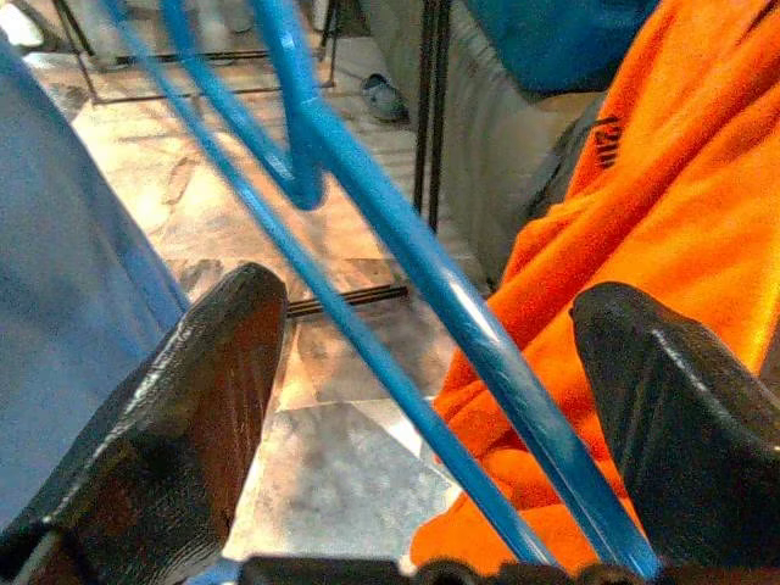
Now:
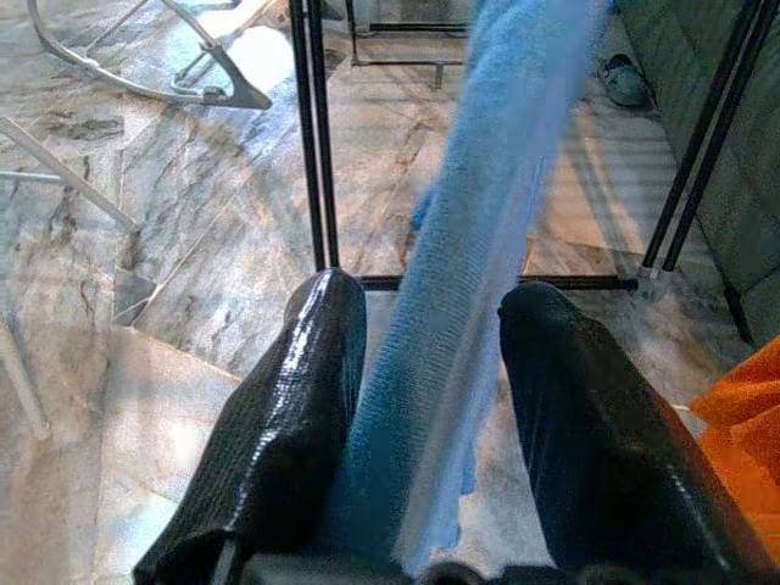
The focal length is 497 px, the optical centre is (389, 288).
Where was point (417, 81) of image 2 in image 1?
[179, 114]
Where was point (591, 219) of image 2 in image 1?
[365, 232]
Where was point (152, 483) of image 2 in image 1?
out of view
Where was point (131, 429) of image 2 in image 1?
out of view
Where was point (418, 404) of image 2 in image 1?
moved
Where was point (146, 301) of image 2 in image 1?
out of view
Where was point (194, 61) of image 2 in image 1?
out of view
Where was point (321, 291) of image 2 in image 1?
moved
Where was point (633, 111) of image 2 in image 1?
[395, 125]
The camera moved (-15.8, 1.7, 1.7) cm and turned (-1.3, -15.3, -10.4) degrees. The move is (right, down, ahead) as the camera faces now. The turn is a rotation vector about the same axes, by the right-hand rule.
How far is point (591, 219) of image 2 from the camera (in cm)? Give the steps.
Match in image 1: (365, 232)
Lens distortion: small
Without the rotation = (365, 232) rotated by (1.3, 15.3, 10.4) degrees = (511, 228)
Parallax in x = 511 − 591 = -80 px
Pixels from centre = 511 − 389 = 122 px
Depth = (focal length × move right − pixels from centre × move ahead) ÷ parallax = (497 × (-15.8) − 122 × 1.7) ÷ (-80) = (-7852.6 − 207.4) ÷ (-80) = -8060 ÷ (-80) = 100.8 cm
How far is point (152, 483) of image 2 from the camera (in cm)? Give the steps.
Match in image 1: out of view, so can't triangulate
Depth ≈ 75.2 cm
